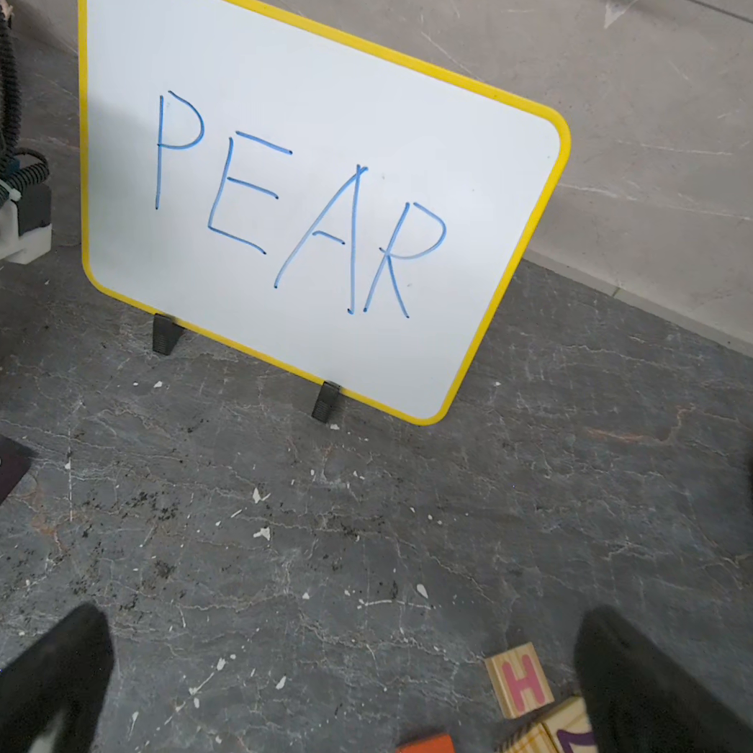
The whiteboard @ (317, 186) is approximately 8.3 in in width.
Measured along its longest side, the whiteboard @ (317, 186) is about 11.7 in.
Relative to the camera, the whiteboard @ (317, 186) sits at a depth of 12.0 in.
